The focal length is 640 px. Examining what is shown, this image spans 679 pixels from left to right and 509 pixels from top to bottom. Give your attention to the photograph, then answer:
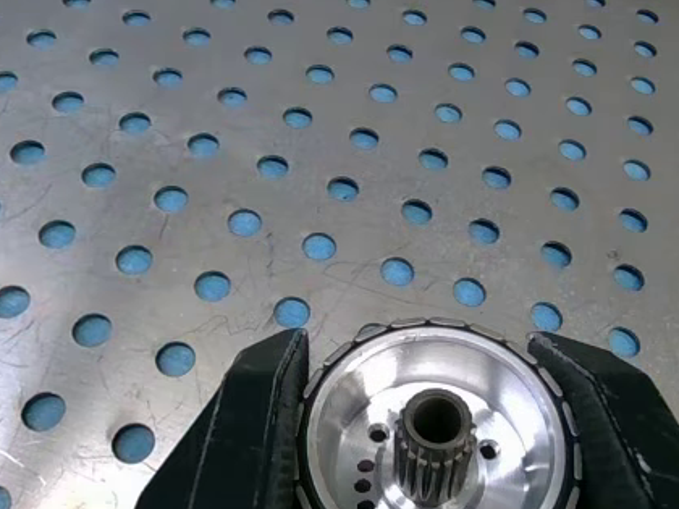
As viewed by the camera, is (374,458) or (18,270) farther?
(18,270)

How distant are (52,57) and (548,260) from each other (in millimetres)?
123

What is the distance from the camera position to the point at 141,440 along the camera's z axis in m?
0.106

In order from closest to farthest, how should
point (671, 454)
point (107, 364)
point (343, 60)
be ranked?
point (671, 454) → point (107, 364) → point (343, 60)

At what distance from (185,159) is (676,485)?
11.1cm

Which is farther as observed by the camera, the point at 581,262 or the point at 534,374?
the point at 581,262

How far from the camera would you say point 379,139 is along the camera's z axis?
0.148 meters

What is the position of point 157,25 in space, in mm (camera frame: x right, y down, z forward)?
(-45, -57, 161)

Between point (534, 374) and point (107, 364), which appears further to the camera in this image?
point (107, 364)

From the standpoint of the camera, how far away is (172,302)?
0.120 metres

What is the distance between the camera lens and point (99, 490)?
0.328 ft

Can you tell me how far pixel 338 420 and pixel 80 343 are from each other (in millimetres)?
54

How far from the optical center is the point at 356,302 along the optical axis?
4.89 inches

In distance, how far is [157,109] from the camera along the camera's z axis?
0.145 m

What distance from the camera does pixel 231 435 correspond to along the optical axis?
72mm

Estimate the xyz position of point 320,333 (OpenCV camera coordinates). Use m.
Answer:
(-0.003, 0.015, 0.120)

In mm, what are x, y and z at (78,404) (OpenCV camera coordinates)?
(-44, 26, 107)

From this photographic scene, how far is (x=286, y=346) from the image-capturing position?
93 millimetres

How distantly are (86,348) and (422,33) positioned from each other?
4.60 inches

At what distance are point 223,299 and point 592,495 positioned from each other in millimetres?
73

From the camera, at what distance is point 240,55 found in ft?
0.520

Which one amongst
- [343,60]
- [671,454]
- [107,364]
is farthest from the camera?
[343,60]

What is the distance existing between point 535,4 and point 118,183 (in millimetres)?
128
